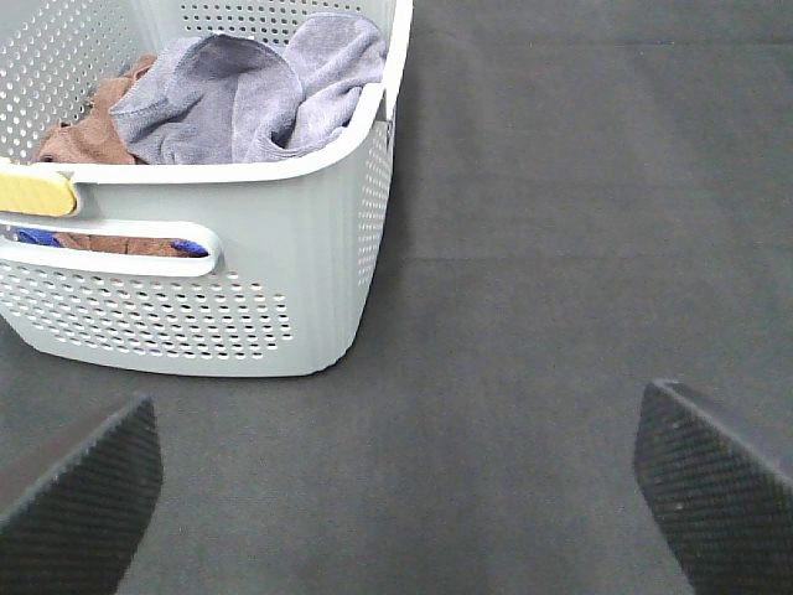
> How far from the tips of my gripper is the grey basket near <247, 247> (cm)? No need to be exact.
Approximately 19 cm.
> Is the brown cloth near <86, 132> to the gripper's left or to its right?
Left.
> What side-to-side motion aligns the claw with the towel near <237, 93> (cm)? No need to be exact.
12 cm to the left.
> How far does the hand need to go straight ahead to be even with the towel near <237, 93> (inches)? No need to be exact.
Approximately 16 in.
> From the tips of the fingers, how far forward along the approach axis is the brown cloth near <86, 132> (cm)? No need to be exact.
Approximately 36 cm.
